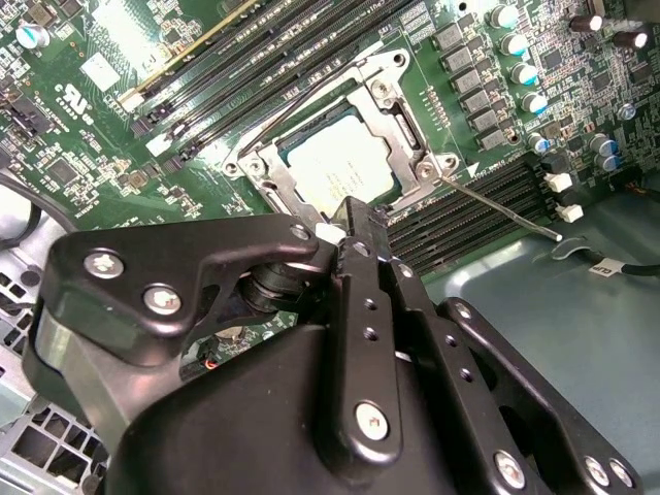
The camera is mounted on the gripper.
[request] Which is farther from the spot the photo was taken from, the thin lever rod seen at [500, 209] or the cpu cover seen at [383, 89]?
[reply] the thin lever rod
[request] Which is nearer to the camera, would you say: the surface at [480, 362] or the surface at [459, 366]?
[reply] the surface at [459, 366]
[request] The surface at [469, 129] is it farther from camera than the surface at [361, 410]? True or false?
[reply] true
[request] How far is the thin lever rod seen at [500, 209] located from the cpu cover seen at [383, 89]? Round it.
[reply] 0.09 m
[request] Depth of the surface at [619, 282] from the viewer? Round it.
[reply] 0.18 m
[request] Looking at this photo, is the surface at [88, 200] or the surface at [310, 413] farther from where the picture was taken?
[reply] the surface at [88, 200]
